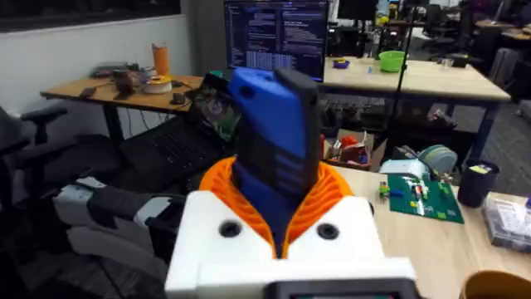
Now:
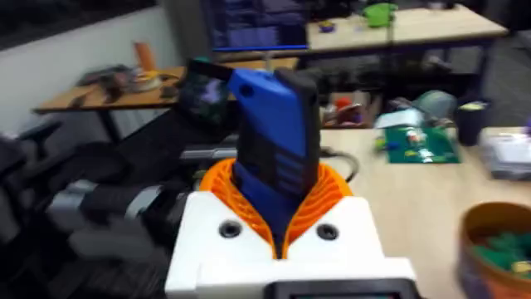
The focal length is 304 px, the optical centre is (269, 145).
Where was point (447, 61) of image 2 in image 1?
[452, 117]
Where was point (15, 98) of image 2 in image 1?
[25, 78]
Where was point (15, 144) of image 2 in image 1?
[18, 123]
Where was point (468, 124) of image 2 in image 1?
[472, 185]
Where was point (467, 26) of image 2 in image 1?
[473, 87]
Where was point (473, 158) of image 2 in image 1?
[473, 220]
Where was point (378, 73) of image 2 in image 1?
[384, 116]
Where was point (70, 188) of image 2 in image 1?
[79, 184]
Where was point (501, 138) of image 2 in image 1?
[502, 205]
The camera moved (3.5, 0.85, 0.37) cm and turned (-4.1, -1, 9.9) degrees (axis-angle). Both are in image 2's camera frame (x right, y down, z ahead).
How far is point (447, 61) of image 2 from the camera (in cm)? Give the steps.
In image 1: (452, 117)
Lens distortion: small
Without the rotation = (452, 117) rotated by (4.1, 1, -9.9) degrees = (452, 62)
Disparity in x = 452 - 447 = 5 px, too small to triangulate
Depth: about 272.9 cm
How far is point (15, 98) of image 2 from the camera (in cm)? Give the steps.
In image 1: (25, 78)
Lens distortion: small
Without the rotation = (25, 78) rotated by (4.1, 1, -9.9) degrees = (21, 99)
Disparity in x = 21 - 15 = 6 px, too small to triangulate
Depth: about 188.4 cm
